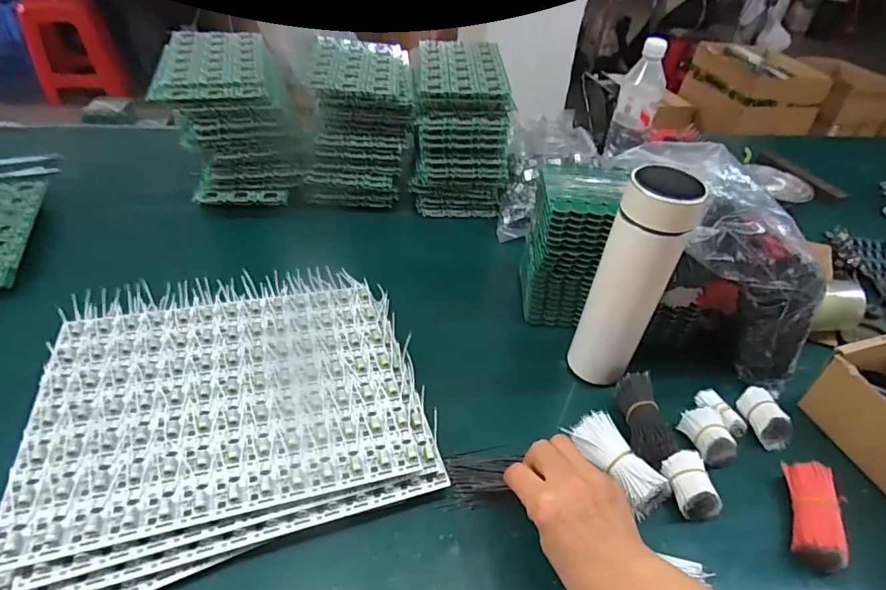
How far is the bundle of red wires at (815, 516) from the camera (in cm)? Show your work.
Edge pixels: (810, 461), (822, 571)
Real size ≈ 9.6 cm
Apparent size = √((822 − 810)² + (571 − 461)²) = 111 px
Focal length ≈ 500 px
Depth = focal length × real size / apparent size = 500 × 9.6 / 111 = 43.2 cm
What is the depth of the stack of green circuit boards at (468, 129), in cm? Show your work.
Edge pixels: (462, 39), (458, 218)
Real size ≈ 27.3 cm
Apparent size = √((462 − 458)² + (218 − 39)²) = 179 px
Depth = focal length × real size / apparent size = 500 × 27.3 / 179 = 76.3 cm
